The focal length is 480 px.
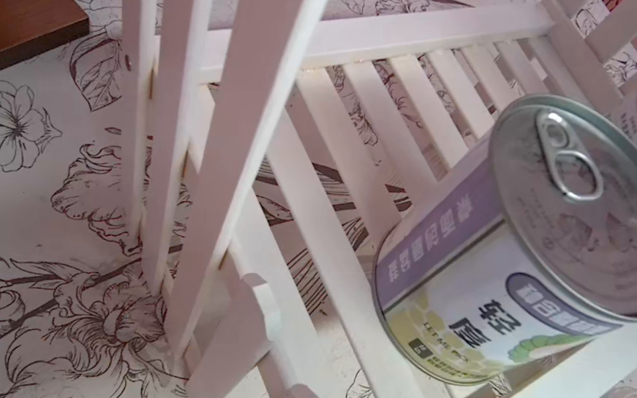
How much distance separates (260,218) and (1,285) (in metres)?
0.176

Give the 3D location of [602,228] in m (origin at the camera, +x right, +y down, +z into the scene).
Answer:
(0.087, 0.009, 0.147)

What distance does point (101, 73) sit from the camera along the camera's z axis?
0.361m

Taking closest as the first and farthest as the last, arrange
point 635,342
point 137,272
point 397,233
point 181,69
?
point 181,69 < point 397,233 < point 635,342 < point 137,272

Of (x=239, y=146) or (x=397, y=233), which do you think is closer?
(x=239, y=146)

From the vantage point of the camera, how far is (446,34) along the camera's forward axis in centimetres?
29.1

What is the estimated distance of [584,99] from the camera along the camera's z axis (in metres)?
0.318

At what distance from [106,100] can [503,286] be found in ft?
1.007

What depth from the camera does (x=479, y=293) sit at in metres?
0.149

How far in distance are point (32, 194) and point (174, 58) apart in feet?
0.664

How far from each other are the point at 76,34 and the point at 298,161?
0.238m

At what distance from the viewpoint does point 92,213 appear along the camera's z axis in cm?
31.2

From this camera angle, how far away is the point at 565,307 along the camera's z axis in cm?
13.2

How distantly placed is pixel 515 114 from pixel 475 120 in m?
0.121

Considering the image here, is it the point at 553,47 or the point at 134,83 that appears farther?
the point at 553,47

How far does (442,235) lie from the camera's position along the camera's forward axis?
0.160 m

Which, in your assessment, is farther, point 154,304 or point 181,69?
point 154,304

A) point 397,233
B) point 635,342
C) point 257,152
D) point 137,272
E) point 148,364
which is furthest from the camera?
point 137,272

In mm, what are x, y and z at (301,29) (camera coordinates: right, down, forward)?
(-3, -29, 94)

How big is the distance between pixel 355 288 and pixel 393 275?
0.77 inches

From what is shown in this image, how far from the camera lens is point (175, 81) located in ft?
0.526

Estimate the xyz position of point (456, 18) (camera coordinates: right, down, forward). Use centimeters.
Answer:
(8.4, -10.2, 30.3)

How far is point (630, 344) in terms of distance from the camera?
223 mm
